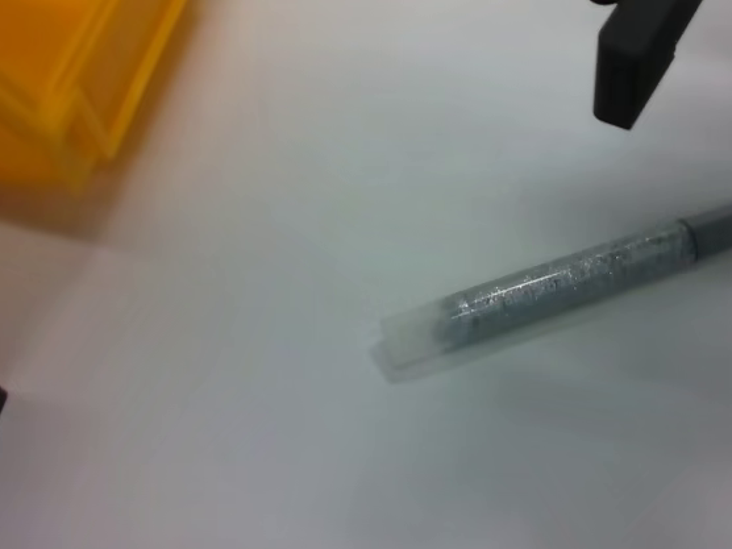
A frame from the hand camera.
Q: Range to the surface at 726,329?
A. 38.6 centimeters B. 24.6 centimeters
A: B
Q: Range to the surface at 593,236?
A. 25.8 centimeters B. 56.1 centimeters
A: A
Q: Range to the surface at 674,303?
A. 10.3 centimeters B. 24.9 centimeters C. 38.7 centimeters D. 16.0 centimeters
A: B
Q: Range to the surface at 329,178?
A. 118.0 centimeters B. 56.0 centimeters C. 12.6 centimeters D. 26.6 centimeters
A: D
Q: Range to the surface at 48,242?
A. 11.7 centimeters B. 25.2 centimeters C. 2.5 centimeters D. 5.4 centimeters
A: B
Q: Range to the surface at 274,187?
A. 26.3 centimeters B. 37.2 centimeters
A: A
